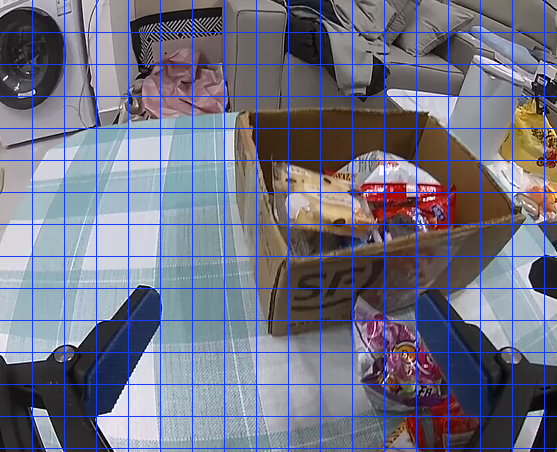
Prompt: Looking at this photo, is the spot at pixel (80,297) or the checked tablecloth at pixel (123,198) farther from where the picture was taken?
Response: the checked tablecloth at pixel (123,198)

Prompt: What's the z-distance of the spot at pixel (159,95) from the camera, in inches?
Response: about 51.1 inches

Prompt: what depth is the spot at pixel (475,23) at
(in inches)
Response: about 59.7 inches

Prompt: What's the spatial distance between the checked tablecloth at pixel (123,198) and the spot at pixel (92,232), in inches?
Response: about 2.2 inches

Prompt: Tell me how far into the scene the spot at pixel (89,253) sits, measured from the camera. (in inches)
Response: about 10.1 inches

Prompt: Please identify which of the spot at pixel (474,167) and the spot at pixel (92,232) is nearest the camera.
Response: the spot at pixel (474,167)

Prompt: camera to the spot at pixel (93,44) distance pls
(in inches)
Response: about 37.4 inches

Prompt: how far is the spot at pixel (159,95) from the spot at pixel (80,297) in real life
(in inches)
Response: about 52.6 inches

